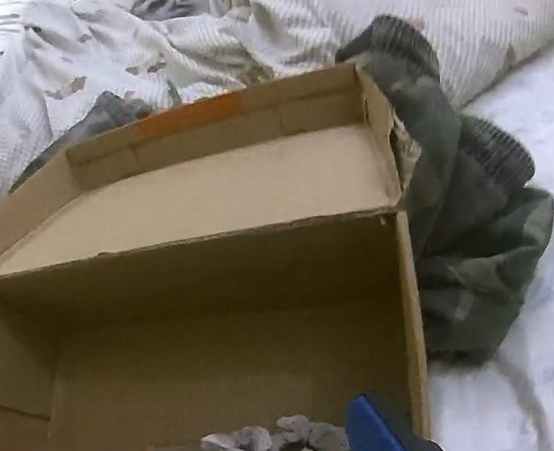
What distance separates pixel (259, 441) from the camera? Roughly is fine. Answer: Approximately 9 inches.
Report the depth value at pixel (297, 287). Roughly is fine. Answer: Approximately 10 inches.
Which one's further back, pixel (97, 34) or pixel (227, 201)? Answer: The farther one is pixel (97, 34).
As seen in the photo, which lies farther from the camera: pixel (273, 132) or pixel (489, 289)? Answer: Pixel (273, 132), by depth.
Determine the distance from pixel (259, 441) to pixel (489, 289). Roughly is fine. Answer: My estimate is 7 inches.
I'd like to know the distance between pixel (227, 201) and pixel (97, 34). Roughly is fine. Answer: About 27 inches, straight-line.
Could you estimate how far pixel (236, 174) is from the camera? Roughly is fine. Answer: About 12 inches.
